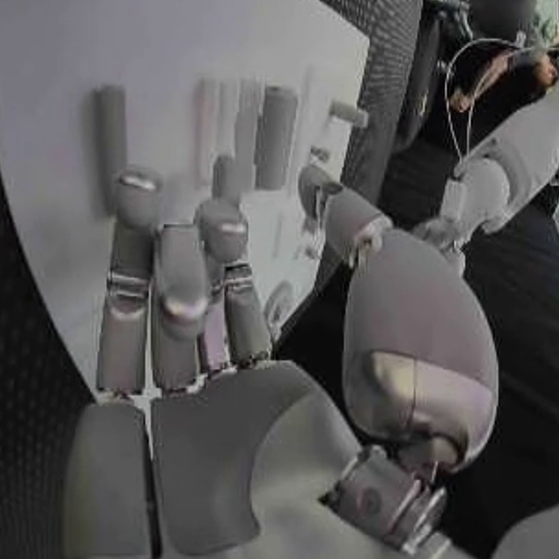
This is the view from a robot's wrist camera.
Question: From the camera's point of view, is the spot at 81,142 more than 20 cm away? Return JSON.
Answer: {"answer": false}

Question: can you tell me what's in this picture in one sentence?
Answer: a grey robotic hand with its palm and fingers showing is held over a pale board with several grey rod-like parts on it, with a dark, cluttered background off to the right.

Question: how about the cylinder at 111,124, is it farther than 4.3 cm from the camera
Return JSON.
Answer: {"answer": true}

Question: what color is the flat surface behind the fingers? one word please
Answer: white

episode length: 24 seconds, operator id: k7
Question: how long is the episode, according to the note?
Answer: the episode is 24 seconds long.

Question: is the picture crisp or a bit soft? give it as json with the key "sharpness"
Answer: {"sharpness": "a bit soft"}

